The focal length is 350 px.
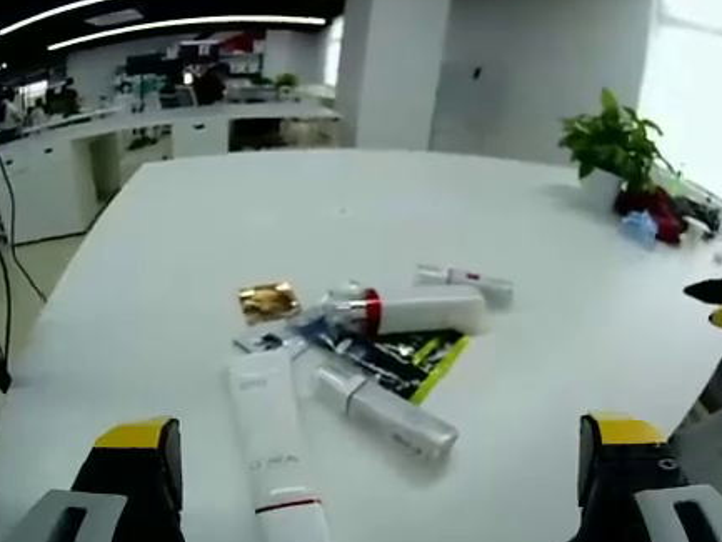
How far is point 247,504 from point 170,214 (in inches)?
21.57

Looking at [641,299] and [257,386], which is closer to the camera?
[257,386]

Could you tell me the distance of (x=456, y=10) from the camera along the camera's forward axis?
2829mm

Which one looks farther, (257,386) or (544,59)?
(544,59)

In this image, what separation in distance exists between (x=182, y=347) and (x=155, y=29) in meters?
6.042

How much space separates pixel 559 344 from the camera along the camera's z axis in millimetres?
357

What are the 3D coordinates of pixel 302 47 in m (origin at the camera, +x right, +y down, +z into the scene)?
(-1.001, -3.745, 5.023)

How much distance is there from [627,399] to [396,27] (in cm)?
286.7

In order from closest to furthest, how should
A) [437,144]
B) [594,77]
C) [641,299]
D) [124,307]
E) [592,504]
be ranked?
1. [592,504]
2. [124,307]
3. [641,299]
4. [594,77]
5. [437,144]

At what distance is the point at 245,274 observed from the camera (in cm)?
43.4

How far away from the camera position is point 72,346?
0.912ft

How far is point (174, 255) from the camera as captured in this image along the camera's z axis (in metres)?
0.455

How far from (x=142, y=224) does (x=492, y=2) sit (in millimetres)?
3457

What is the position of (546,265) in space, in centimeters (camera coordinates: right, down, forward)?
(30.7, -0.8, 53.0)

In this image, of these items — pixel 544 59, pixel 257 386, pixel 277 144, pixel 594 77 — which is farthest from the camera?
pixel 277 144

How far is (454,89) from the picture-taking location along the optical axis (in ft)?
10.156

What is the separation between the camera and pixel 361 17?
2.295 m

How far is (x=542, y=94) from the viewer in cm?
227.8

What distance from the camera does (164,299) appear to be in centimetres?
37.0

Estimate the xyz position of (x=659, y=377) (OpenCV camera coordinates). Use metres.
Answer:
(0.363, 0.131, 0.301)

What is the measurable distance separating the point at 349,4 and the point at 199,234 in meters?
2.936

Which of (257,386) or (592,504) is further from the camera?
(257,386)

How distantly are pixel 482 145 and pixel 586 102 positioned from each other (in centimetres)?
112.6
